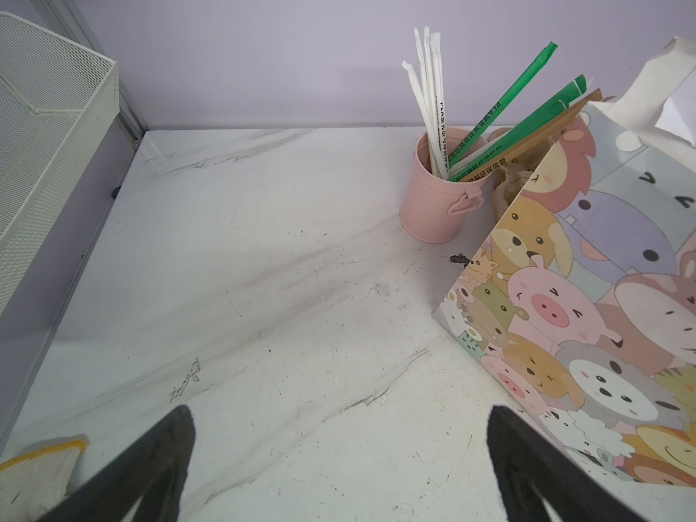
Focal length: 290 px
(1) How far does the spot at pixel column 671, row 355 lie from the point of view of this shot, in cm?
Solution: about 16.3 centimeters
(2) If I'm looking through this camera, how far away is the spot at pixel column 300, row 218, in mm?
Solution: about 445 millimeters
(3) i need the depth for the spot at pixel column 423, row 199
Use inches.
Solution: about 14.6 inches
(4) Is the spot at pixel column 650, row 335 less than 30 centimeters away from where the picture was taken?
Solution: yes
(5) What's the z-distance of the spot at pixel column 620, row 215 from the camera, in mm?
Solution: about 150 millimeters
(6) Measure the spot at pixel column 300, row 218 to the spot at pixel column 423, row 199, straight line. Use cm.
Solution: about 18.3 centimeters
